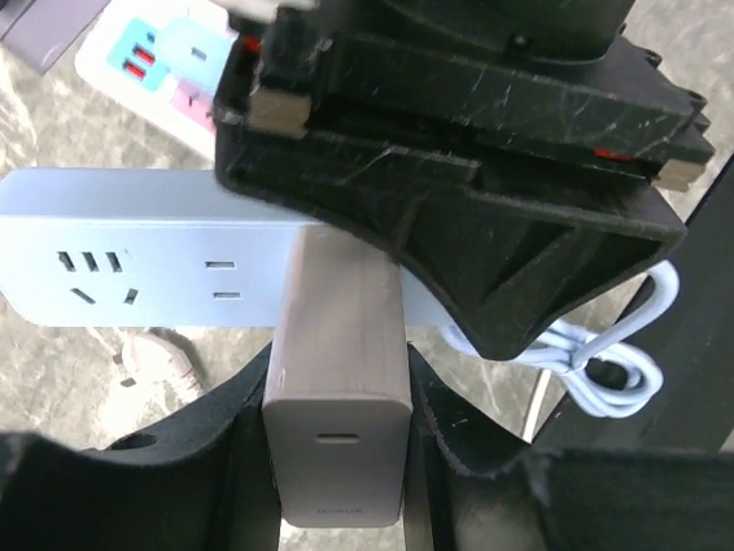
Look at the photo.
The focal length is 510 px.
Q: depth check: the long white rectangular power-strip socket at column 126, row 269 vs the white block-shaped charger plug at column 341, row 367, which is farther
A: The long white rectangular power-strip socket, I'd say.
Q: What is the depth value of the surface at column 189, row 533, in cm?
A: Somewhere near 5.9 centimeters.
Q: Distance between the surface at column 359, row 289 and the white block-shaped charger plug at column 341, row 367 please
In cm, please.
A: They're about 2.4 centimeters apart.
Q: Determine whether the surface at column 29, row 87 is positioned at a distance of less than 40 centimeters from the camera. Write 1 for yes and 0 for no.
A: 1
Q: What's the camera depth reading for the surface at column 71, row 386, in cm?
A: Roughly 31.4 centimeters.
Q: Q: distance between the long white rectangular power-strip socket at column 126, row 269 and the surface at column 496, row 364, in cm?
A: Close to 26.6 centimeters.
Q: Say which is more distant from the camera: the surface at column 496, row 364 or the surface at column 359, row 289.
A: It would be the surface at column 496, row 364.
Q: Report the depth value at the surface at column 265, row 294. In cm, please.
A: Approximately 14.7 centimeters.
